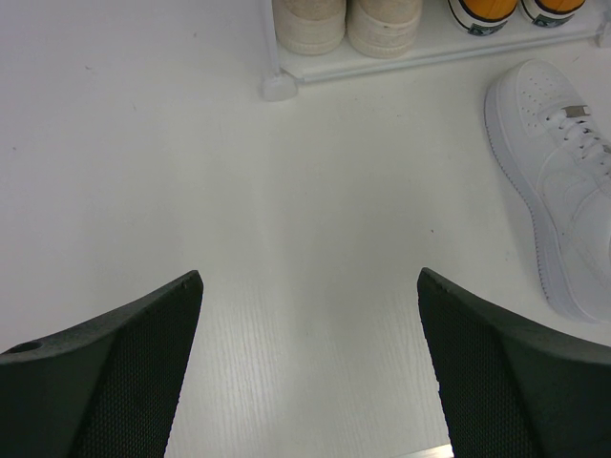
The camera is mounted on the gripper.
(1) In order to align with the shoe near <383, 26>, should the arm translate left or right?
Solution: right
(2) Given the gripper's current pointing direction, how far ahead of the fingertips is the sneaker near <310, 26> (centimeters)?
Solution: 32.8 centimeters
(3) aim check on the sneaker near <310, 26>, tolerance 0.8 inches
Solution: no
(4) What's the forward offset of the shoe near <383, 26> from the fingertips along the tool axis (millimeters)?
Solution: 328 millimeters
